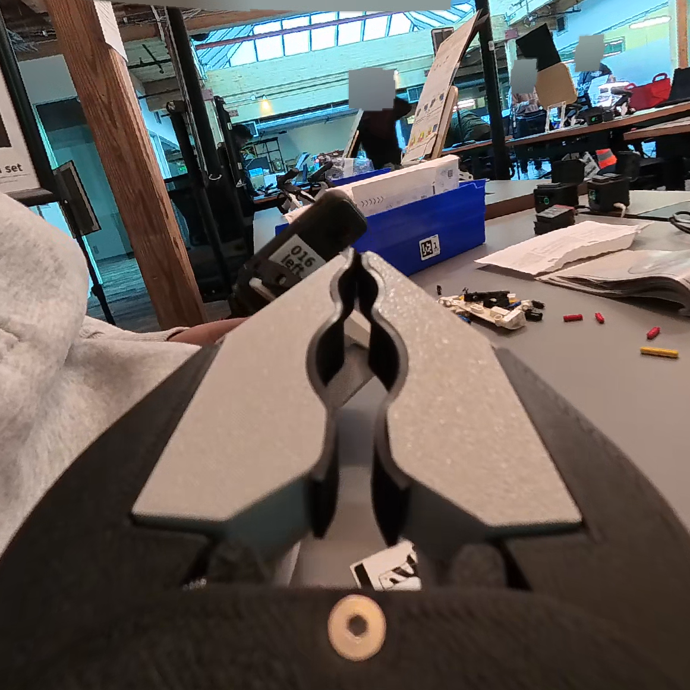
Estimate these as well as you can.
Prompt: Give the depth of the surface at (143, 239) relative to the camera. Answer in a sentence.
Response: I'd estimate 1964 mm.

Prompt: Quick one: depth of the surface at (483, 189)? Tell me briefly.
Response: 720 mm or so.

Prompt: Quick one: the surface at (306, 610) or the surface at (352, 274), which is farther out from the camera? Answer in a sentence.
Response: The surface at (352, 274) is the more distant one.

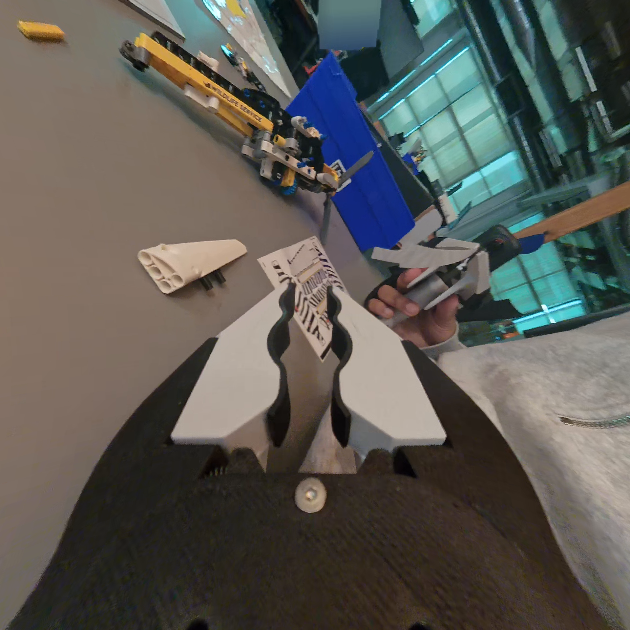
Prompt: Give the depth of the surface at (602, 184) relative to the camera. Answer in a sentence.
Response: I'd estimate 3055 mm.

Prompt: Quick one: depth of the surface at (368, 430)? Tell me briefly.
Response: 68 mm or so.

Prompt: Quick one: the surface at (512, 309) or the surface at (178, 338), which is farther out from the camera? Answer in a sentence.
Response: The surface at (512, 309) is the more distant one.

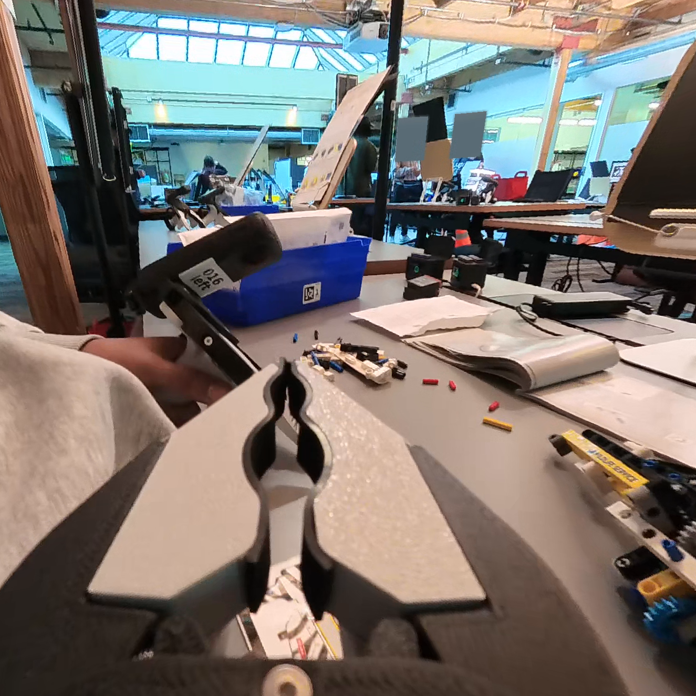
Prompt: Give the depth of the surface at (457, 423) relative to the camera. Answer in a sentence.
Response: I'd estimate 374 mm.

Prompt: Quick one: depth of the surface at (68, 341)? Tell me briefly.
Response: 291 mm or so.

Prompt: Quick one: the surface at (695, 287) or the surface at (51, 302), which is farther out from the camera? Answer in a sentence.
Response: The surface at (695, 287) is the more distant one.

